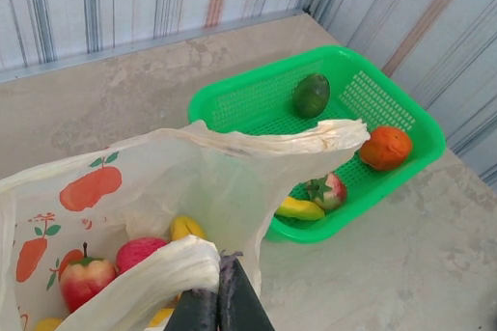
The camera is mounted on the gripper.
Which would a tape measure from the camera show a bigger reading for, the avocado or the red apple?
the avocado

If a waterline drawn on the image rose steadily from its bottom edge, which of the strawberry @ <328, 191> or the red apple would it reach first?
the red apple

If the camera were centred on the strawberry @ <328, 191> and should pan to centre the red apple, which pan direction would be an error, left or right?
right

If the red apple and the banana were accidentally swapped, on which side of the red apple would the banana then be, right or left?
left

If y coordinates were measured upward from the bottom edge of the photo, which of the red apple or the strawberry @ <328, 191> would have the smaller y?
the red apple

